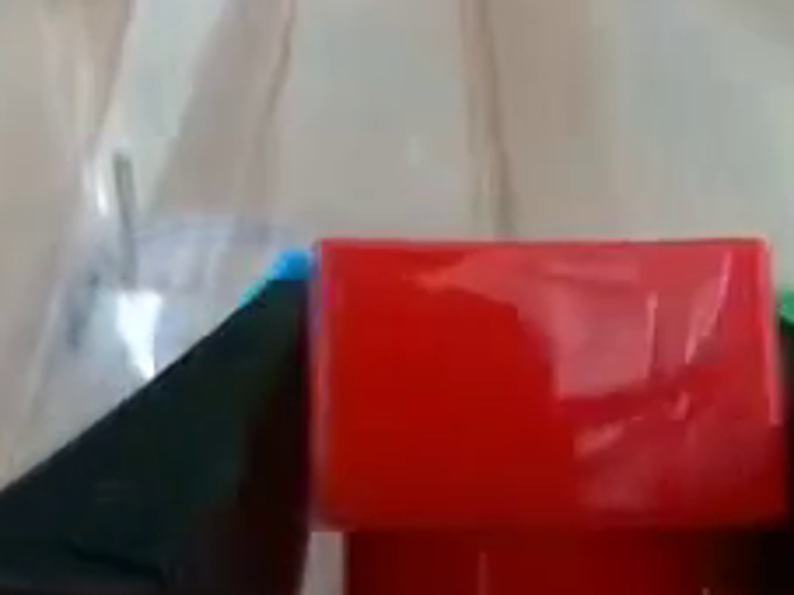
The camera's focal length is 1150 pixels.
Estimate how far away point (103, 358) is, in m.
0.23
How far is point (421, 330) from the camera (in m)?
0.08
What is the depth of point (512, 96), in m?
0.31
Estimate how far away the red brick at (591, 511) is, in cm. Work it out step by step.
Actual size ≈ 3.3 cm
Edge pixels: (316, 511), (785, 511)
Size in the image = 785 - 316 = 469 px
Distance from the camera = focal length · actual size / size in the image = 1150 · 3.3 / 469 = 8.1 cm
